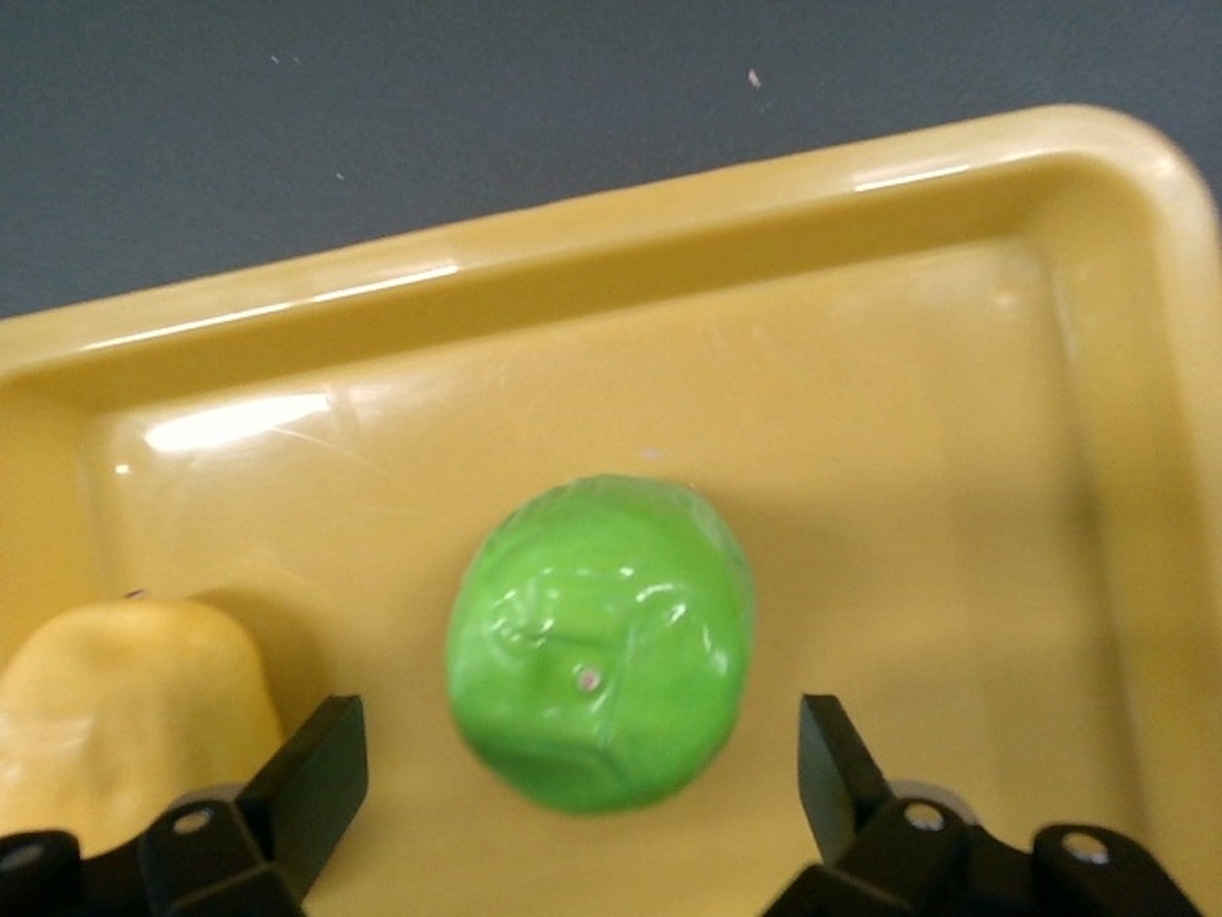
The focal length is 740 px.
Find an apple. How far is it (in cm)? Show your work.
Position in the image: (602, 642)
Endpoints: (450, 626), (749, 663)
Apparent span = sqrt((749 - 450)^2 + (663 - 626)^2) = 301 px
Actual span: about 6.4 cm
Depth = focal length * actual span / apparent span = 740 * 6.4 / 301 = 15.7 cm
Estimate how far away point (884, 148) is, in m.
0.177
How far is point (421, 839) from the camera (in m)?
0.215
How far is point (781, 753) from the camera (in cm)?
21.0
